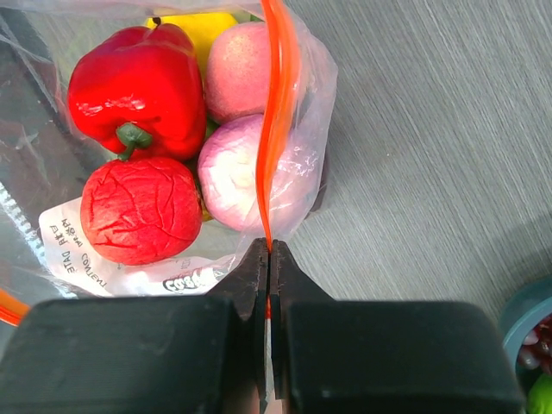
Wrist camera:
lateral correction for the red pepper at pixel (134, 92) = left
end effector approach distance the red pepper at pixel (134, 92) (cm) = 7.9
